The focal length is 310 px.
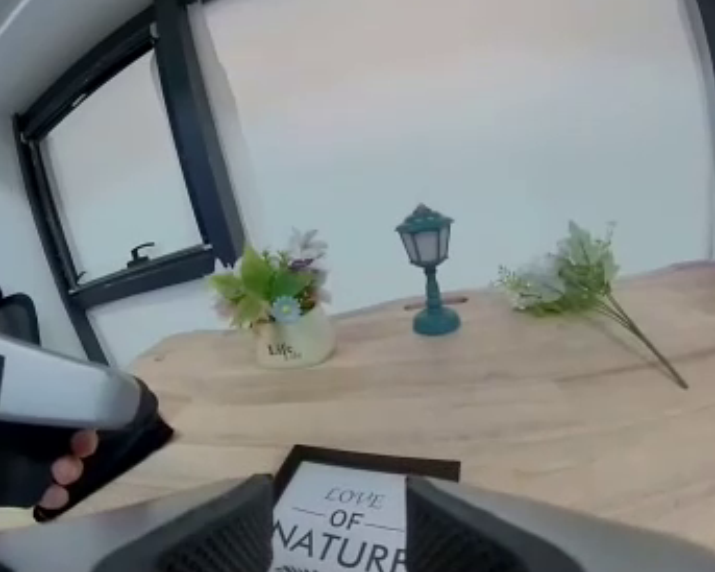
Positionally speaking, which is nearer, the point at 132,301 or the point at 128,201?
the point at 128,201

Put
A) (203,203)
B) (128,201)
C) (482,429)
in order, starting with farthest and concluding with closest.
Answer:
(128,201) > (203,203) > (482,429)

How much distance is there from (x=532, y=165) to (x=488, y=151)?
130mm

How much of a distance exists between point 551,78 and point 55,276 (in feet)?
6.384

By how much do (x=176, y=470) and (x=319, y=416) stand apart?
17.1 cm

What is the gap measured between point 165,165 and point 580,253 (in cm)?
115.1

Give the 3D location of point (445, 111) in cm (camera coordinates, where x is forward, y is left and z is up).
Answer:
(80.4, -23.9, 47.6)

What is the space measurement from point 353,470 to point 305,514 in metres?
0.054

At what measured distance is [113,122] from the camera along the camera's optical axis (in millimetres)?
897

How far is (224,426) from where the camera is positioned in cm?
33.4

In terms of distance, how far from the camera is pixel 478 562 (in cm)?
6.1

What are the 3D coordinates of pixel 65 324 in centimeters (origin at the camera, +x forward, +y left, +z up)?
(105.9, 129.3, -13.4)

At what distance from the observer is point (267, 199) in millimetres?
944

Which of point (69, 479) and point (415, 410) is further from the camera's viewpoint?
point (415, 410)

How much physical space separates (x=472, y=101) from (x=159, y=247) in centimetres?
111.9

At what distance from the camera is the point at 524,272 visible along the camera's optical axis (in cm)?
46.7

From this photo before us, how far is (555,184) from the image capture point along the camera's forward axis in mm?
806

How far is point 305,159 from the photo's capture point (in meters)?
0.895

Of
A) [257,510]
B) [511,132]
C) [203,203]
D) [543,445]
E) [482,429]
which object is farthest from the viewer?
[203,203]

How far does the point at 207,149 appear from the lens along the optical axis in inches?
32.54

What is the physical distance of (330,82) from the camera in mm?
823

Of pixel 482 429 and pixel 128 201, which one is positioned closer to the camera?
pixel 482 429

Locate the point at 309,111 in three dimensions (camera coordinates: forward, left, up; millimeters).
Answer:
(853, 131, 505)
